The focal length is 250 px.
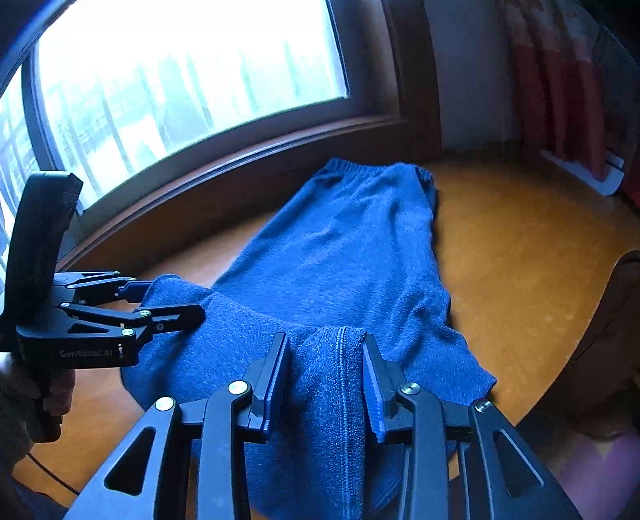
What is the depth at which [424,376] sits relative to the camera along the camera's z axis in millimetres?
138

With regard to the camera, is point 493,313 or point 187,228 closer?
point 493,313

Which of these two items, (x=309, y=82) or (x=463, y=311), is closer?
(x=463, y=311)

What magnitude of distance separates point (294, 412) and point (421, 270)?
0.153 metres

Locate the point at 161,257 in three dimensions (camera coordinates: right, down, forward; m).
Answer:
(-0.268, -0.007, 0.360)

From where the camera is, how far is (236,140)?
41.6 cm

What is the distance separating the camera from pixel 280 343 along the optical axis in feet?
0.370

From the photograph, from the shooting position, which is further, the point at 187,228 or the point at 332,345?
the point at 187,228

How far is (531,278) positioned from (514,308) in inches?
1.93

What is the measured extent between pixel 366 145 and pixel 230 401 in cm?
42.9

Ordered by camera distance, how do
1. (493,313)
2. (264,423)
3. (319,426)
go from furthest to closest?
(493,313)
(319,426)
(264,423)

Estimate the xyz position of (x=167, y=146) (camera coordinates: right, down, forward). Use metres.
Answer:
(-0.299, -0.228, 0.386)

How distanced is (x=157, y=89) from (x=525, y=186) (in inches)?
26.81

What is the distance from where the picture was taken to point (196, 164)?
411mm

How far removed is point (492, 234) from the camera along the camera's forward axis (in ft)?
0.760

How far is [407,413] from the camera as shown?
0.069 m

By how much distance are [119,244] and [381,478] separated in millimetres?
473

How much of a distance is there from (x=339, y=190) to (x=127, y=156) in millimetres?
428

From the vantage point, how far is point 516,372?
121 mm

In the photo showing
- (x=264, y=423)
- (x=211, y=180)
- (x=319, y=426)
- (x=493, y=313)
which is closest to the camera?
(x=264, y=423)

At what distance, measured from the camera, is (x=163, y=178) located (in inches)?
15.63

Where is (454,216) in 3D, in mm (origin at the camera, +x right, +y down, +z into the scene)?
(164, -56, 270)

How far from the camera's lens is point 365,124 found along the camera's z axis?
395mm
